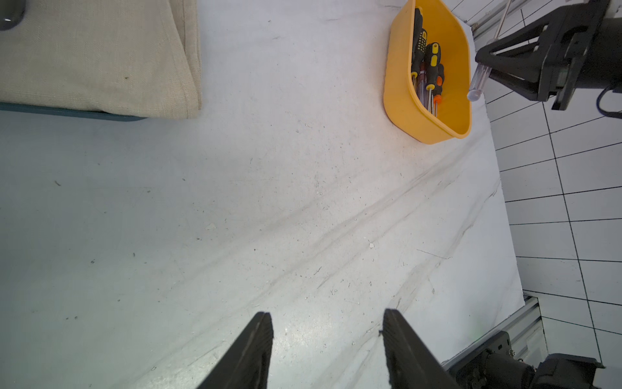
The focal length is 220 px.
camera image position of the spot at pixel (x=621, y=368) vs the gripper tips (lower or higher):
Lower.
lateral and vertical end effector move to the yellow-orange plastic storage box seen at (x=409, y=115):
Right: 5.3 inches, up: 1.5 inches.
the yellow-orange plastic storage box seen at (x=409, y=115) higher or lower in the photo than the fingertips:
Higher.
